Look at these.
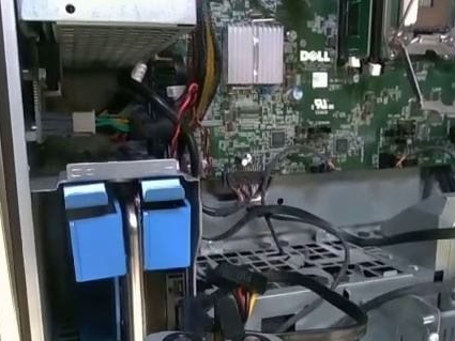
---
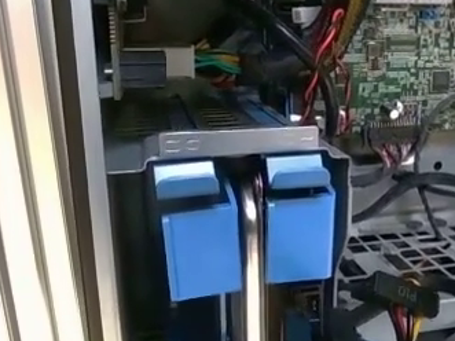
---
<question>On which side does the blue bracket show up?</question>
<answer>Right.</answer>
